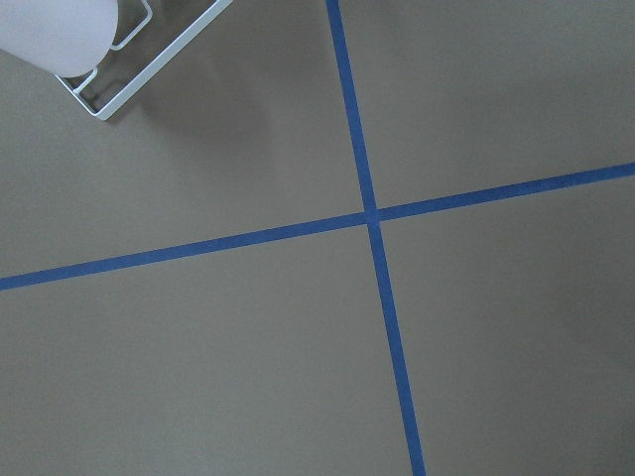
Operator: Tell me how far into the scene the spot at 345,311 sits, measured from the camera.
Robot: about 37.1 centimeters
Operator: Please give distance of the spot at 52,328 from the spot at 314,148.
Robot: about 26.6 centimeters
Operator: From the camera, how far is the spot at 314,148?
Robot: about 37.4 centimeters
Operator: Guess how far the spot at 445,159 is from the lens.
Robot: about 36.7 centimeters
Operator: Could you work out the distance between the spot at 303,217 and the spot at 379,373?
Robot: about 13.9 centimeters
